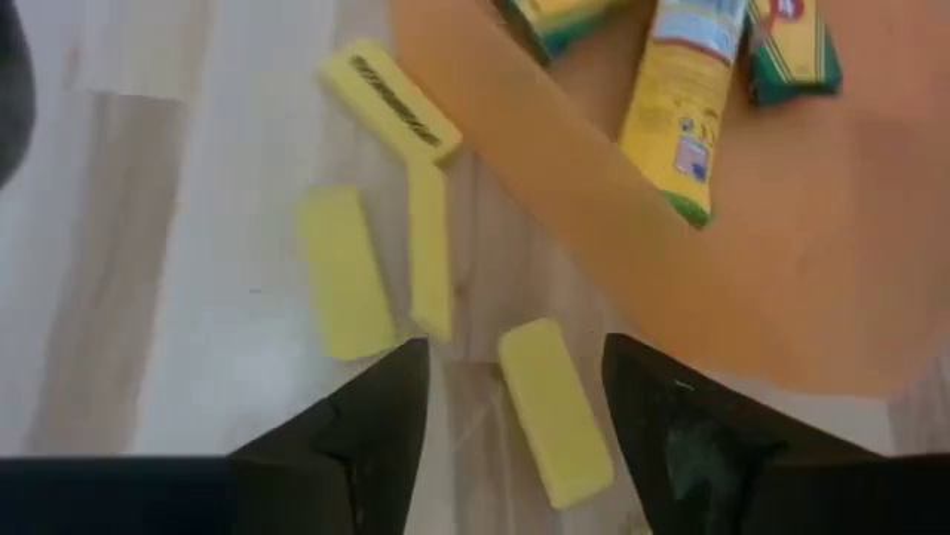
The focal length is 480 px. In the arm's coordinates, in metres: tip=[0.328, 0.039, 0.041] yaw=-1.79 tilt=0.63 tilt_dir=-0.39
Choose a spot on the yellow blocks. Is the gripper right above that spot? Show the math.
Yellow blocks: at (552, 412)
Spot straight below the gripper: (490, 372)
Error right in the picture ≈ 0.018 m
Error up in the picture ≈ -0.013 m
Picture right, in the arm's axes = (cos(yaw), sin(yaw)) = (cos(-1.79), sin(-1.79)) = (-0.217, -0.976)
Picture up, in the arm's axes = (-sin(yaw), cos(yaw)) = (0.976, -0.217)
Move = error right × picture right + error up × picture up = 0.018 × (-0.217, -0.976) + (-0.013) × (0.976, -0.217) = (-0.017, -0.015) m
New position = tip + move = (0.328, 0.039) + (-0.017, -0.015) = (0.311, 0.024) m
Distance to move = √((-0.017)² + (-0.015)²) = 0.023 m
Lined up (within 0.02 m)? 0.023 ≥ 0.02, so no
